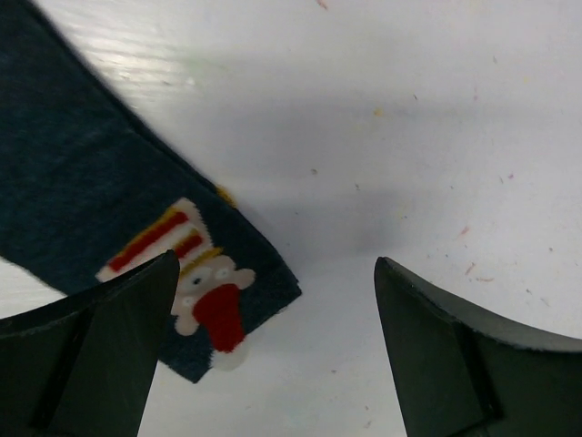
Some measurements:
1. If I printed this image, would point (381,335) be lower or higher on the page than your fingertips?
lower
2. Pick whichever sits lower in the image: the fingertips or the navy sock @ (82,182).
the fingertips
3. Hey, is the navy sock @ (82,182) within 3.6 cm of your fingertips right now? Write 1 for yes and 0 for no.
0
